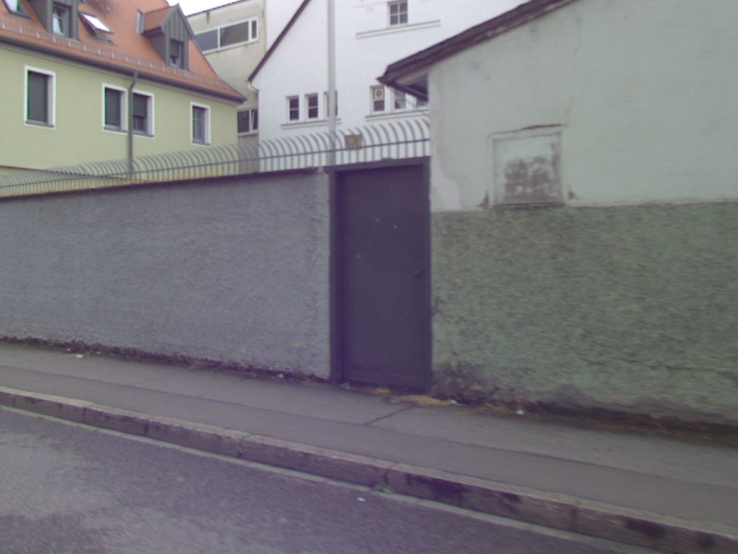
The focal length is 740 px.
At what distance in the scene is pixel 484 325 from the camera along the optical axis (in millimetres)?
6443

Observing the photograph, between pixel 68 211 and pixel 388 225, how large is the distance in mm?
4941

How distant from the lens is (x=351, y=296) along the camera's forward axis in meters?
7.37

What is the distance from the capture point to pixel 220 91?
2600 centimetres

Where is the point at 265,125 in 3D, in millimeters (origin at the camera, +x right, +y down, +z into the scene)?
(-4206, -5983, 29352)

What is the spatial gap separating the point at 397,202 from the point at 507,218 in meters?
1.14

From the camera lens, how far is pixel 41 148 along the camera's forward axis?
1954cm

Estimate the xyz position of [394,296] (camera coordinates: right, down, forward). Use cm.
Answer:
(22, 18, 710)

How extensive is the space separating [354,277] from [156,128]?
1800 cm

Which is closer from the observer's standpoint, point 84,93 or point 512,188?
point 512,188

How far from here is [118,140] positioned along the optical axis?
21965 mm

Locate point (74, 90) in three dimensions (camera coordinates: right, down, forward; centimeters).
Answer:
(-858, -528, 2048)

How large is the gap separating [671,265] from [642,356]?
687 mm

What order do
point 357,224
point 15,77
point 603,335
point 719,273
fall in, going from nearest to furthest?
point 719,273 < point 603,335 < point 357,224 < point 15,77

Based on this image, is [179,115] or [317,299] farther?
[179,115]

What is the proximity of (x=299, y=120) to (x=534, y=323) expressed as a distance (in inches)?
933

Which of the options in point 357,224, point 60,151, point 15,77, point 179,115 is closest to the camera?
point 357,224

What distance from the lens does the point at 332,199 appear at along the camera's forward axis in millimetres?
7301

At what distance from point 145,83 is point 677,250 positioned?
66.8 ft

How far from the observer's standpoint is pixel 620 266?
231 inches

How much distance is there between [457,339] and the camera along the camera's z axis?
6548mm

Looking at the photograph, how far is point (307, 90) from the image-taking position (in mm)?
28561

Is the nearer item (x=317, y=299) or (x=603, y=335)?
(x=603, y=335)
